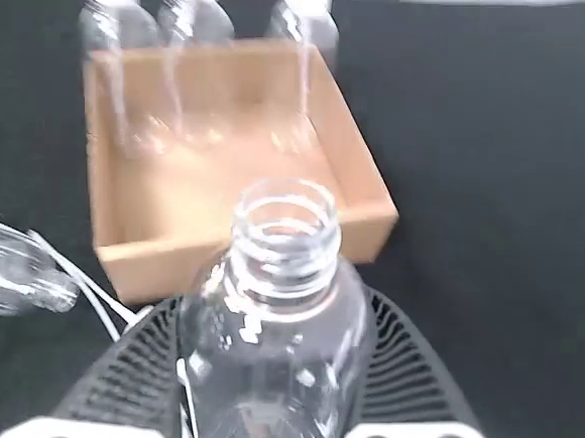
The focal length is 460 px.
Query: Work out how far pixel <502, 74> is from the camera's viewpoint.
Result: 38.4 cm
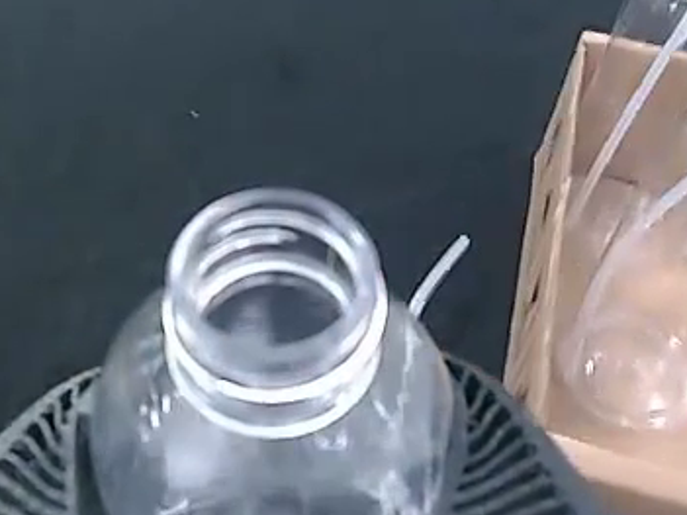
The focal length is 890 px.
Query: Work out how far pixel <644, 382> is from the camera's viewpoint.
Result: 24.0 cm
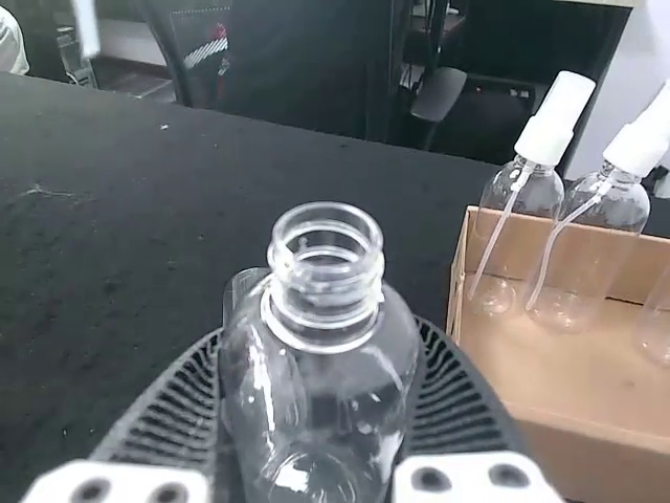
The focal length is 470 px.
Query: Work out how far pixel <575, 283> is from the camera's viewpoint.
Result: 27.0 cm
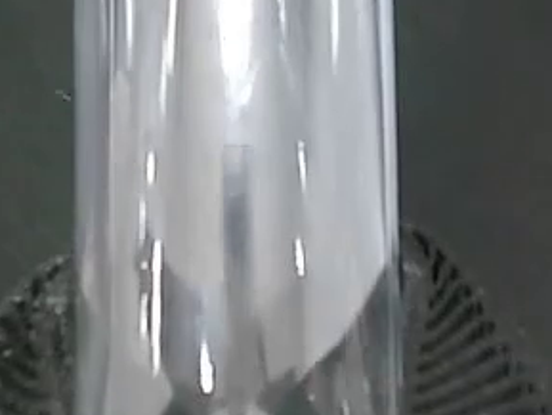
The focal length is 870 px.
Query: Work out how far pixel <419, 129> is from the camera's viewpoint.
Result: 23.1 cm
